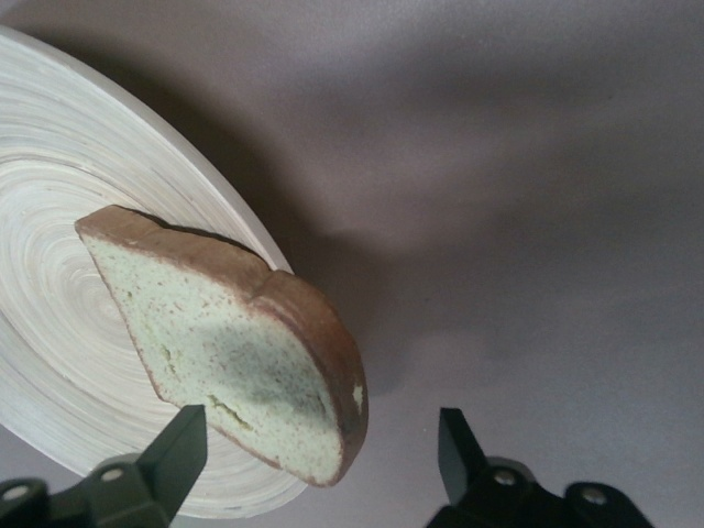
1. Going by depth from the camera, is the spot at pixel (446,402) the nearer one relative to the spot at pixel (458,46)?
No.
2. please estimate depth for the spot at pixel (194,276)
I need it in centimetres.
15.8 centimeters.
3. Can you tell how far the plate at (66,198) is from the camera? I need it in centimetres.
21.3 centimeters.
